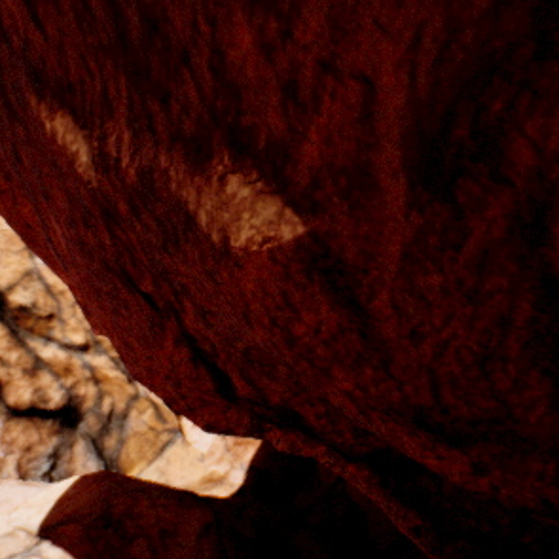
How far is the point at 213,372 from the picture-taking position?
5959mm

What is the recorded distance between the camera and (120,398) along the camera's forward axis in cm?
2755

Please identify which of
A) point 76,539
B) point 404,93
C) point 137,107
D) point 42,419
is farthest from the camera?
point 42,419

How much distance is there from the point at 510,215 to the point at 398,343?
112 cm

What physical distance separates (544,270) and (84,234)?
174 inches

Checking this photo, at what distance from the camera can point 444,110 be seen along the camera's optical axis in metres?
2.64

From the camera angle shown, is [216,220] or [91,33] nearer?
[216,220]

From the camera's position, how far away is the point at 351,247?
3.29 metres

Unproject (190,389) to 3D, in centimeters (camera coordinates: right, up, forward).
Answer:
(-88, -115, 663)

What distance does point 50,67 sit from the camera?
16.8ft

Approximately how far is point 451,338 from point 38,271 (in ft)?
89.0

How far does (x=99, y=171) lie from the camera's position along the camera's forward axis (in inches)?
193

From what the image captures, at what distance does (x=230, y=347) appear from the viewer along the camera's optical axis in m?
5.60

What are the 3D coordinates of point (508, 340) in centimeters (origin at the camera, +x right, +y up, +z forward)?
(124, -33, 310)

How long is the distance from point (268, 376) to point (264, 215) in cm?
250

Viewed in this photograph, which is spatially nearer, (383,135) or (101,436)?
(383,135)

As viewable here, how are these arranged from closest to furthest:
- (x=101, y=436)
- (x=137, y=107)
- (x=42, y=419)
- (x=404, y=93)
(x=404, y=93) → (x=137, y=107) → (x=42, y=419) → (x=101, y=436)

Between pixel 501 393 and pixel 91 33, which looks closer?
pixel 501 393

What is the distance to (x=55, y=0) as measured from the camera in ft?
15.5

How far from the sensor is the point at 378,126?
2877 millimetres

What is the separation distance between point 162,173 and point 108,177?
0.75 meters

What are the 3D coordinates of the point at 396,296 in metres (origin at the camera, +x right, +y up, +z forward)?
(0.67, -0.10, 3.34)

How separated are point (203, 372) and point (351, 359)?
2.57 meters
